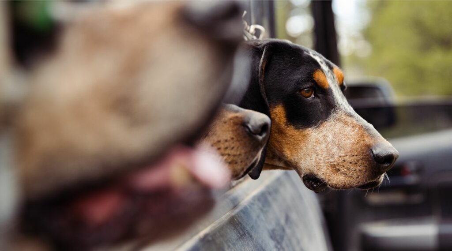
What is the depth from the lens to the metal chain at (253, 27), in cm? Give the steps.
Edge pixels: (246, 11), (246, 40)
Physical span parallel to the image plane ≈ 3.9 cm
Apparent span = 40 - 11 = 29 px
Focal length ≈ 670 px
Distance from the camera = focal length × physical span / apparent span = 670 × 3.9 / 29 = 90.1 cm
